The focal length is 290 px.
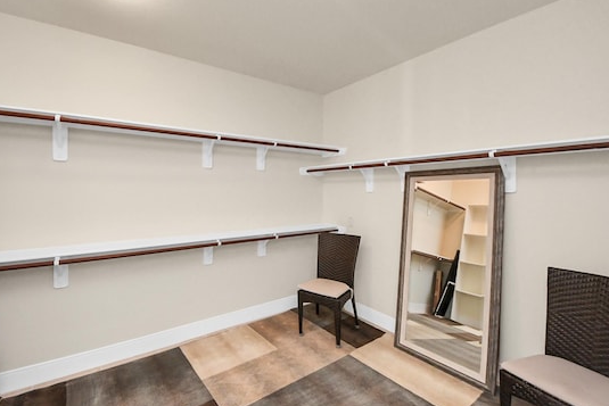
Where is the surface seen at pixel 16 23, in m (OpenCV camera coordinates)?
(-1.89, -1.18, 1.69)

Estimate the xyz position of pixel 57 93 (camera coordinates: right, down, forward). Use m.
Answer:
(-1.73, -0.76, 1.85)

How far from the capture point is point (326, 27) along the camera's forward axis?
2.00m

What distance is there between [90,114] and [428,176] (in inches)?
104

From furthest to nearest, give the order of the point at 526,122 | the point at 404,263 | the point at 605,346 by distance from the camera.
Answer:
the point at 404,263 > the point at 526,122 > the point at 605,346

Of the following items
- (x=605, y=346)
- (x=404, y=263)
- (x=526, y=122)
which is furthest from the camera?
(x=404, y=263)

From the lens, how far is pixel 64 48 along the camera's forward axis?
1846 millimetres

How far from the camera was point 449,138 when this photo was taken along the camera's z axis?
238 cm

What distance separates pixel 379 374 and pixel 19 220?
2.67 metres

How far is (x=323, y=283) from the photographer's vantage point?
2.77 meters

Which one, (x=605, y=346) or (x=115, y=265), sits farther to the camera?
(x=115, y=265)

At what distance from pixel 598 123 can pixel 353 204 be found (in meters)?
1.82

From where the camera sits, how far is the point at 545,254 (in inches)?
76.7

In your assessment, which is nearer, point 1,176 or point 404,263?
point 1,176

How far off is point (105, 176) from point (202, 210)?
2.61 ft

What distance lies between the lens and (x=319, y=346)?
2.49 metres

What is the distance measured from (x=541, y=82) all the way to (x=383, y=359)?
86.9 inches

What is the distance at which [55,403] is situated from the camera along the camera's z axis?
66.7 inches

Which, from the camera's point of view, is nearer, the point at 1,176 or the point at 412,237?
the point at 1,176

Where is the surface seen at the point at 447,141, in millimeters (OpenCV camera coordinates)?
(1127, -496, 2386)

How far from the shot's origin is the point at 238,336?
102 inches

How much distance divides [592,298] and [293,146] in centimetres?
224

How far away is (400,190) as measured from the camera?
269 cm
